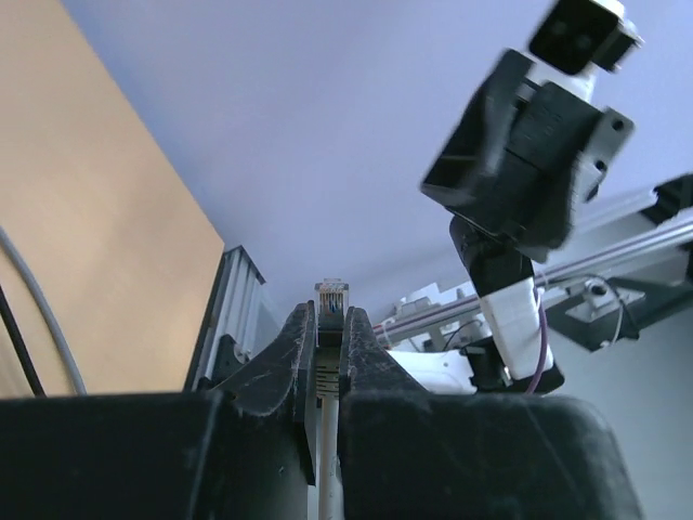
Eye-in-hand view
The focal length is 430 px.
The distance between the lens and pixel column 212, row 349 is 562 millimetres.
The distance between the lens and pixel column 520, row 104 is 266 millimetres.
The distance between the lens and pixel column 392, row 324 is 861 millimetres.
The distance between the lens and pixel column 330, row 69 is 612 millimetres.
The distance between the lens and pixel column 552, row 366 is 515 millimetres.
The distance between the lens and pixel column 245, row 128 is 648 millimetres.
